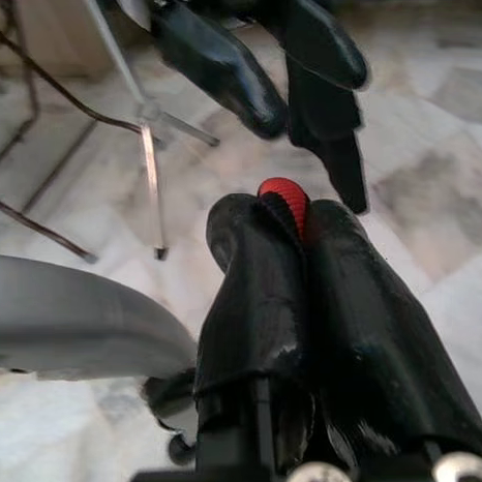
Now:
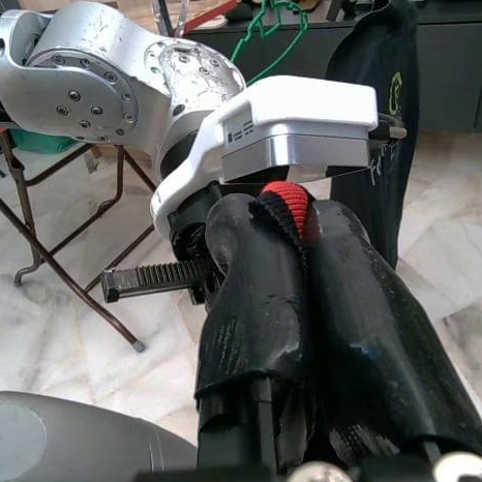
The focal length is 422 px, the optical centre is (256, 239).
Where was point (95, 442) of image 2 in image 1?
[49, 286]
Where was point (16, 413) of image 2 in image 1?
out of view
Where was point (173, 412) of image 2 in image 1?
hidden
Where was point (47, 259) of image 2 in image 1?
out of view
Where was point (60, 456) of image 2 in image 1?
[17, 297]
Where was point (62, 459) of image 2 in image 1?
[19, 299]
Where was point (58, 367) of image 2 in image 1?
hidden
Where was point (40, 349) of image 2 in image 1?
out of view
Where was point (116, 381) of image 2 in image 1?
hidden
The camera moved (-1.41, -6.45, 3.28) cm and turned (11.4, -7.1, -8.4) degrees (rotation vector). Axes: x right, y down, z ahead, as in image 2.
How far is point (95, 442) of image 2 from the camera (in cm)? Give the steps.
In image 1: (49, 286)
Lens distortion: small
Corrected for the turn = (49, 286) rotated by (-11.4, 7.1, 8.4) degrees = (94, 342)
Shift in y = 342 - 442 = -100 px
Pixels from centre = 342 - 239 = 103 px
Depth = (focal length * move down - pixels from centre * move ahead) / shift = (422 * (-6.45) - 103 * 3.28) / (-100) = (-2721.9 - 337.84) / (-100) = -3059.74 / (-100) = 30.6 cm
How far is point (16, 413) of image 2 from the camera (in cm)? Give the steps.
In image 1: out of view, so can't triangulate
Depth by eye ≈ 27.7 cm
